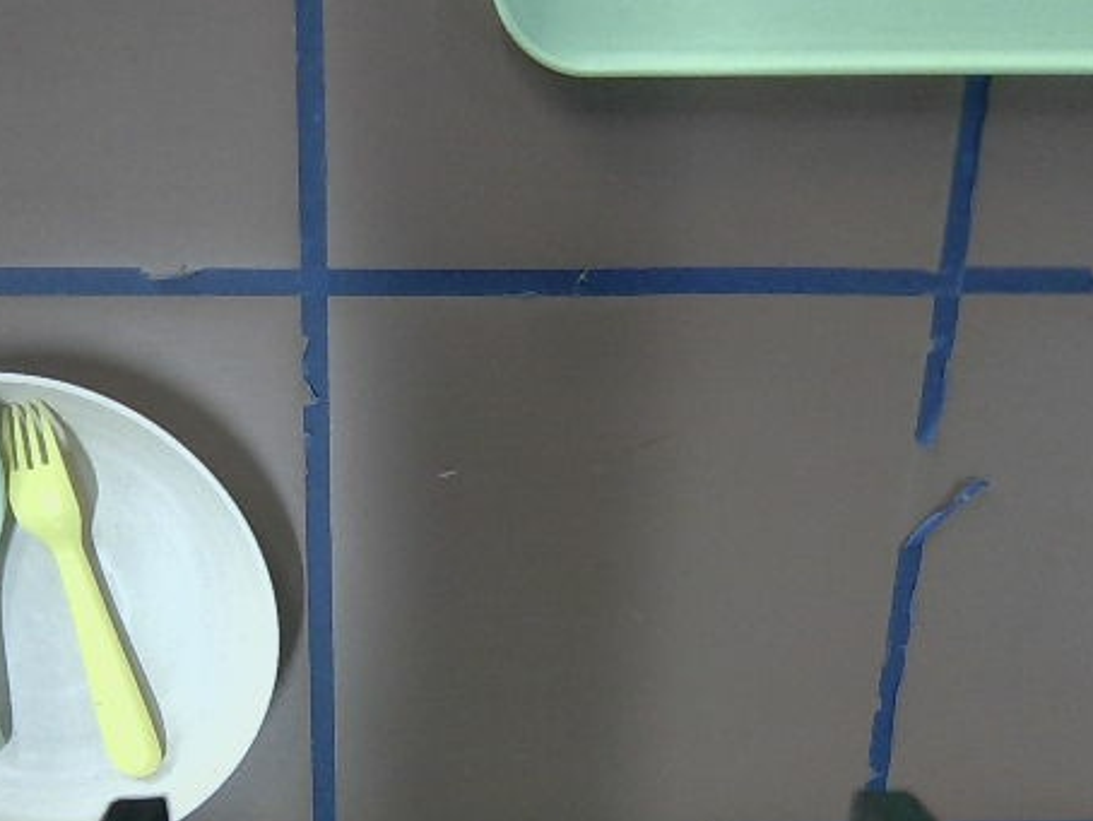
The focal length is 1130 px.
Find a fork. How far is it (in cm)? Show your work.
Position in the image: (39, 489)
Opposite edges: (11, 404), (137, 776)
Size in pixels = √((137 - 11)² + (776 - 404)²) = 393 px
Actual size ≈ 15.6 cm
Depth = focal length × actual size / size in pixels = 1130 × 15.6 / 393 = 44.9 cm
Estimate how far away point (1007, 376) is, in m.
0.43
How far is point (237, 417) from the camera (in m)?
0.43
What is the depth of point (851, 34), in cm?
39.5
